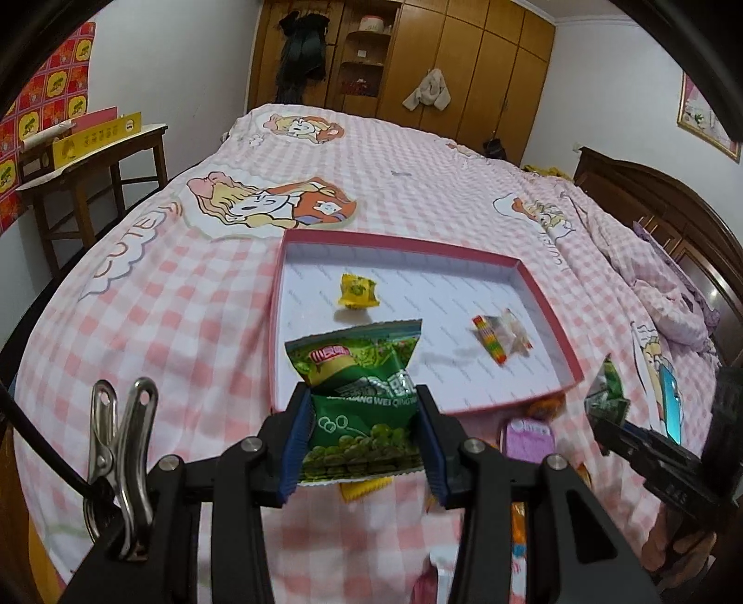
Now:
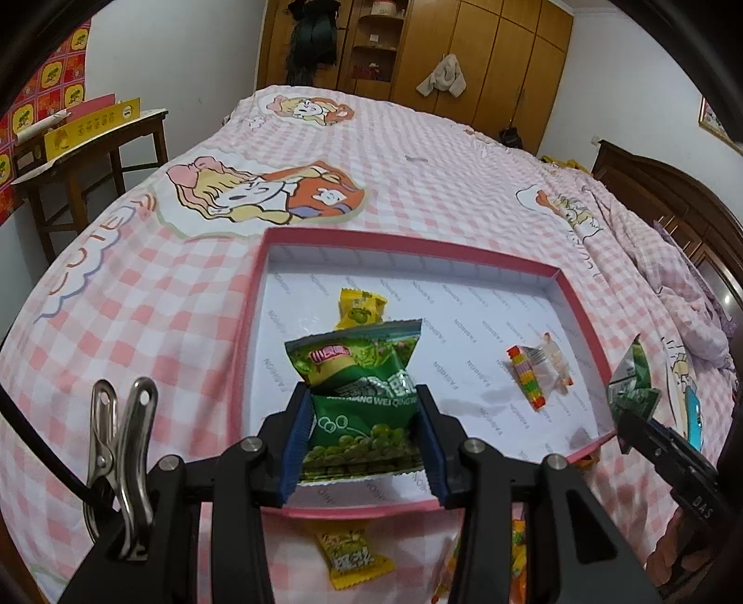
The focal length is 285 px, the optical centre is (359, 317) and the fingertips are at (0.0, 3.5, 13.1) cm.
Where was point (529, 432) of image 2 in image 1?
[495, 381]
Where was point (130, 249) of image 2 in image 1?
[166, 245]
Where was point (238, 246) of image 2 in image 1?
[258, 245]
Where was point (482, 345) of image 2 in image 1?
[452, 316]
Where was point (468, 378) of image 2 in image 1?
[441, 339]
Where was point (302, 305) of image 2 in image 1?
[313, 287]
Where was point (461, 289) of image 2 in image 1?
[435, 276]
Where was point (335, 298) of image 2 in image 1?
[338, 282]
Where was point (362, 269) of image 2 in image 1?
[357, 262]
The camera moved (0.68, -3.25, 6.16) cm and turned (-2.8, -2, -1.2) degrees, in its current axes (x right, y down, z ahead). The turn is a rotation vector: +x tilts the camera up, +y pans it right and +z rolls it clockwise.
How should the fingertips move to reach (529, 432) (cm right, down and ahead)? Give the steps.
Same point in image 1: (495, 381)
Lens distortion: too large to triangulate
Depth by eye ≈ 16.3 cm
Right of the camera ≈ 12.0 cm
Down from the camera ≈ 8.1 cm
Offset = (right, down, depth) − fingertips = (12.0, 8.1, 16.3) − (0.0, 3.5, 13.1) = (12.0, 4.6, 3.2) cm
Is that point where the fingertips would close? no
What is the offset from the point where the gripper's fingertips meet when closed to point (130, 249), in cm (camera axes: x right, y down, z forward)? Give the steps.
Same point in image 1: (166, 245)
Lens distortion: too large to triangulate
Depth by eye ≈ 18.5 cm
Right of the camera ≈ -20.1 cm
Down from the camera ≈ -6.0 cm
Offset = (right, down, depth) − fingertips = (-20.1, -6.0, 18.5) − (0.0, 3.5, 13.1) = (-20.1, -9.5, 5.4) cm
Is that point where the fingertips would close? no
